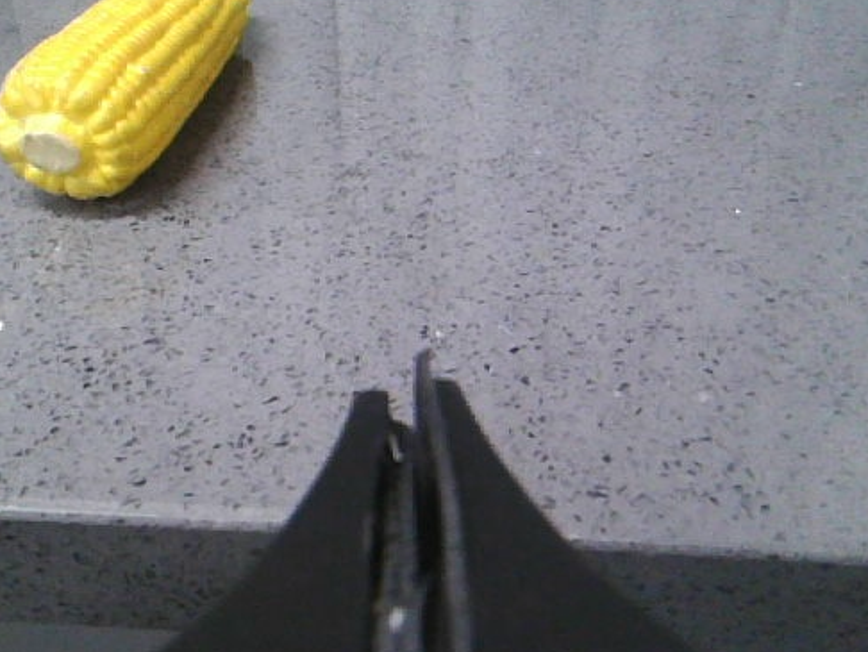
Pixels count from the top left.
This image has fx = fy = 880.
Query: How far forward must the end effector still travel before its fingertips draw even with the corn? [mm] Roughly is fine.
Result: Approx. 164 mm.
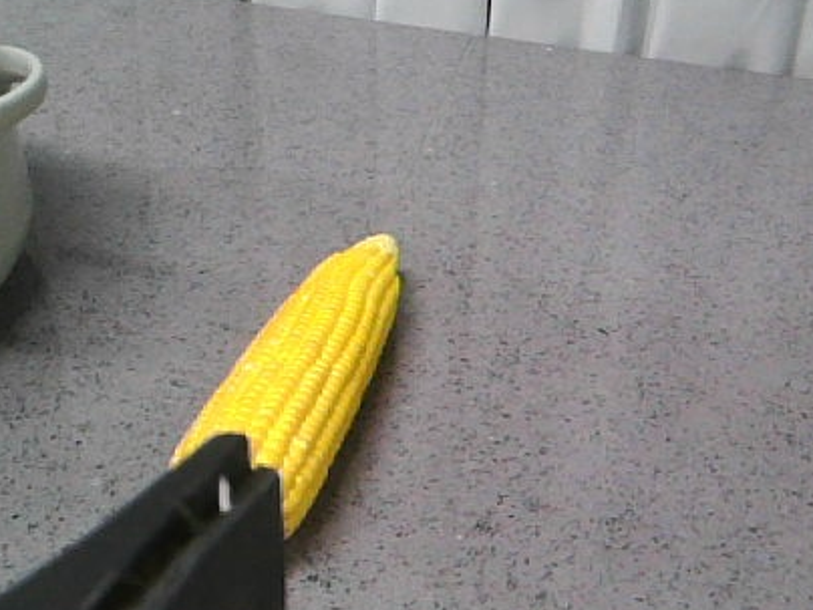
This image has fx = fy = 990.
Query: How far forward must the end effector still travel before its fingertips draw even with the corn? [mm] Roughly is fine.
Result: Approx. 215 mm.
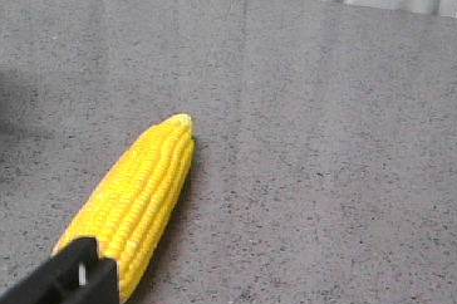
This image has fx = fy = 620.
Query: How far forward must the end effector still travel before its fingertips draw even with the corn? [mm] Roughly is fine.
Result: Approx. 216 mm.
